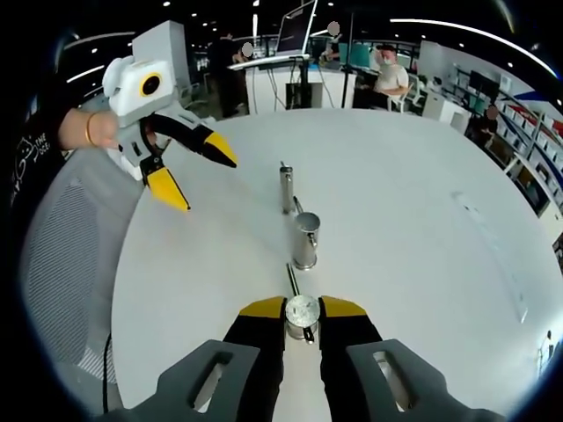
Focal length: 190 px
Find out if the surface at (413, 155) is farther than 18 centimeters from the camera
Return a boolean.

true

